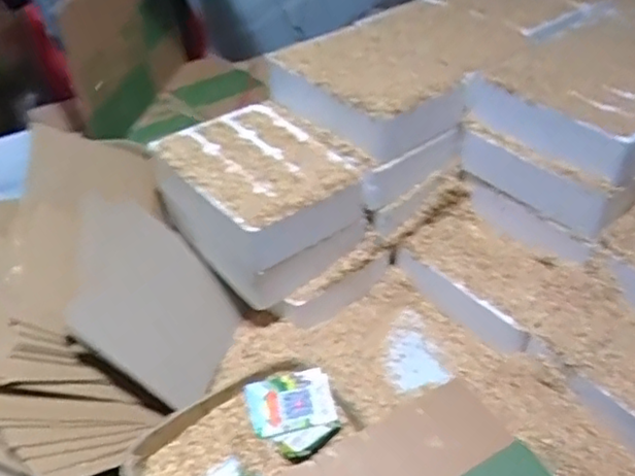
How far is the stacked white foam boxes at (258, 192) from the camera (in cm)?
91.7
